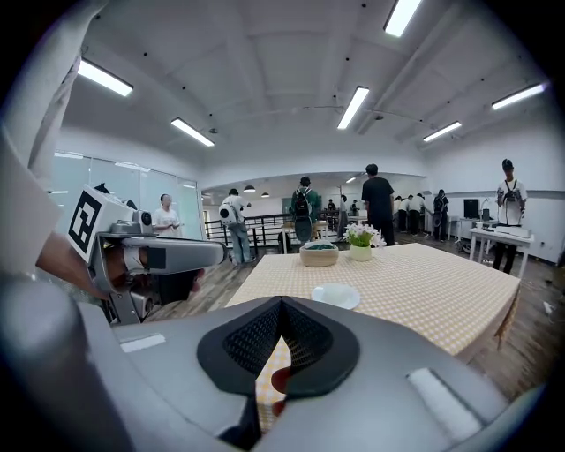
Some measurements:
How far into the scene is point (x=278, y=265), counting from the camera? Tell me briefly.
Estimated at 0.72 metres.
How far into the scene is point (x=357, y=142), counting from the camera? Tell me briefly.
Estimated at 3.28 metres.
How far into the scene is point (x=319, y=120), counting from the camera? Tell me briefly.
Estimated at 2.92 metres.
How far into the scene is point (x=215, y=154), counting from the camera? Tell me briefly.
Estimated at 3.60 metres.
